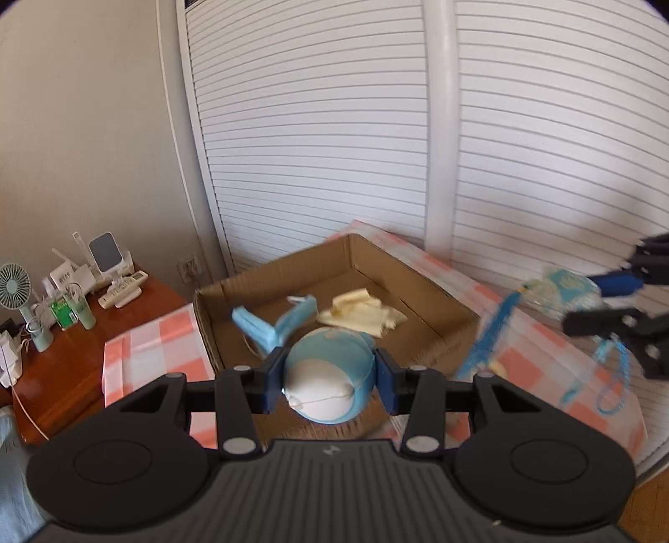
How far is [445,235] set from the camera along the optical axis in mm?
506

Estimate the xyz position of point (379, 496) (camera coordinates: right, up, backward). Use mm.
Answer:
(8, -38, -44)

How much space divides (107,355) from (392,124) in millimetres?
606

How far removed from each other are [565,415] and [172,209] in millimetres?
1039

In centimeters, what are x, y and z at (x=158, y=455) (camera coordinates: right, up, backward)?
(-3.6, -3.7, -5.0)

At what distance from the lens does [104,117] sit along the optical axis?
600 millimetres

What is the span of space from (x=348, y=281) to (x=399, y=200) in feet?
0.699

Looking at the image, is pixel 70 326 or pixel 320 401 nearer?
pixel 320 401

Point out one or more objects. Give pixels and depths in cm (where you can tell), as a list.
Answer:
- cardboard box [418,284]: 35.8 cm
- small green fan [16,287]
- phone stand [104,250]: 55.0 cm
- wooden side cabinet [79,359]: 44.2 cm

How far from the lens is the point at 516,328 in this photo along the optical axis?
1.149ft

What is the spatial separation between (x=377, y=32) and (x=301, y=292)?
0.452m

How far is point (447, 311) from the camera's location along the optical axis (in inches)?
12.70

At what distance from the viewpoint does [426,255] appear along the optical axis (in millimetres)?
513

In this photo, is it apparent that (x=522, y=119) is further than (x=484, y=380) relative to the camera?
Yes

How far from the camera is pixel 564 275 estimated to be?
0.506ft

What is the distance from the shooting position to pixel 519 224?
0.416 meters

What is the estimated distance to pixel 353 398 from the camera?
0.378 feet

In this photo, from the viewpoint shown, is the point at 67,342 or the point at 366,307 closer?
the point at 366,307
